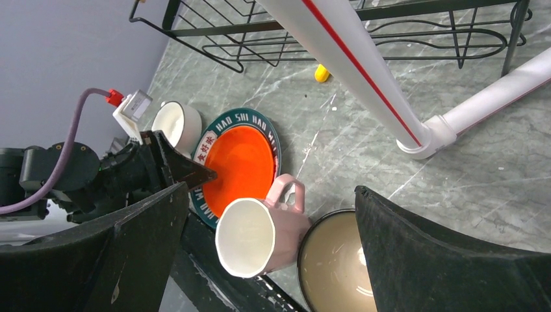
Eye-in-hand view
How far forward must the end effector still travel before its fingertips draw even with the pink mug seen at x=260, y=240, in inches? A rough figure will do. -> 2 inches ahead.
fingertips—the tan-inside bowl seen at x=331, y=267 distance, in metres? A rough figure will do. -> 0.21 metres.
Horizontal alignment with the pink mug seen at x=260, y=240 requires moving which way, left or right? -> Left, that's it.
